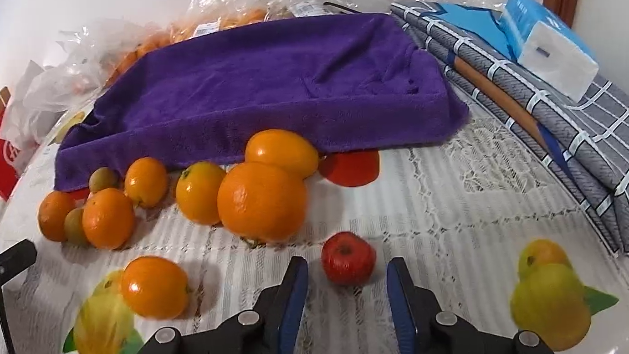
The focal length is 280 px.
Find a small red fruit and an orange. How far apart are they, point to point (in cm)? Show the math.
Small red fruit: at (347, 257), depth ≈ 11.3 cm
Orange: at (262, 199), depth ≈ 11.5 cm
Offset in the image plane ≈ 4.3 cm
Depth offset = 11.5 - 11.3 = 0.2 cm
Straight-line distance = √(offset in the image plane² + depth offset²) = √(4.3² + 0.2²) = 4.3 cm
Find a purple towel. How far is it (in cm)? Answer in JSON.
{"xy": [347, 82], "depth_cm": 22.1}
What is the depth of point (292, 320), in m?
0.079
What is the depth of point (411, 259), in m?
0.130
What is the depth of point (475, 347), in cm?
6.0
